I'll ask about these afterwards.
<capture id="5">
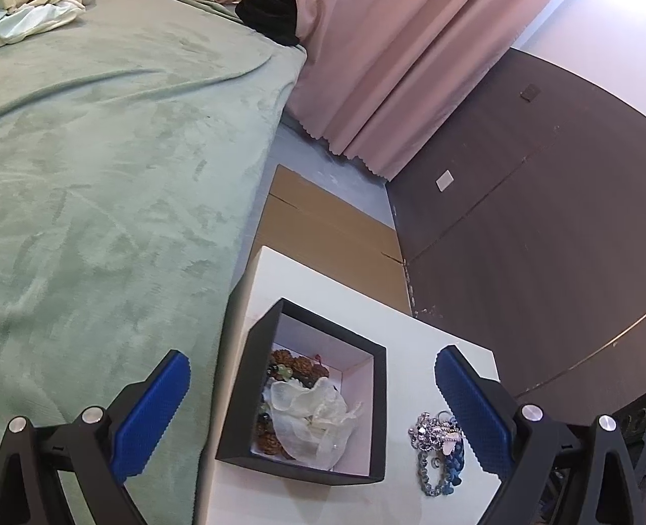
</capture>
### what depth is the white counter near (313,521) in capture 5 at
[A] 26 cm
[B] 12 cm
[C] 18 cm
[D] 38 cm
[C] 18 cm

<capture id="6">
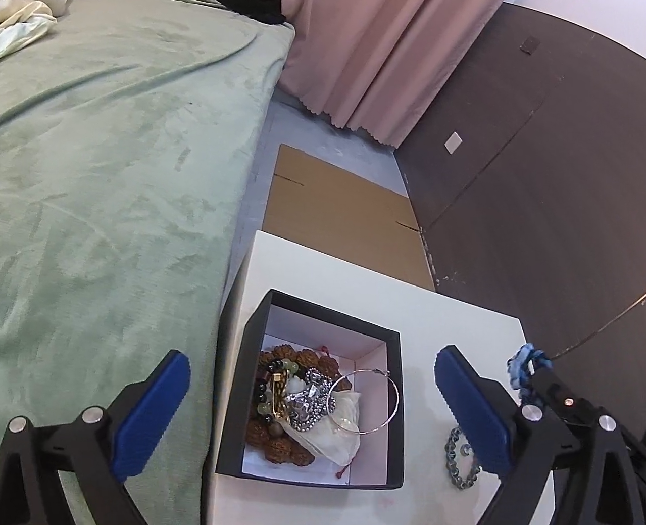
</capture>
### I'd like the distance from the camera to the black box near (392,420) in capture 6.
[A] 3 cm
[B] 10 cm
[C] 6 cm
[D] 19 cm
[D] 19 cm

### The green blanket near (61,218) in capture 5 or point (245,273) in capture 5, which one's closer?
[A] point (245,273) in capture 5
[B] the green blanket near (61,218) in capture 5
[B] the green blanket near (61,218) in capture 5

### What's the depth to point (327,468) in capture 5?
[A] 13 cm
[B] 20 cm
[B] 20 cm

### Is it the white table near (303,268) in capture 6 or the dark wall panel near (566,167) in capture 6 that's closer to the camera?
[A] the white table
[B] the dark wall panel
[A] the white table

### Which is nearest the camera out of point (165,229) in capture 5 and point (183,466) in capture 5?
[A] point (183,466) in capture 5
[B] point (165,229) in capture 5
[A] point (183,466) in capture 5

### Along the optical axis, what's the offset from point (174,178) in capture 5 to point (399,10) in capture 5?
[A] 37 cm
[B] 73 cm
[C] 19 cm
[B] 73 cm

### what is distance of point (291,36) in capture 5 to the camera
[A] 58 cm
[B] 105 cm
[B] 105 cm

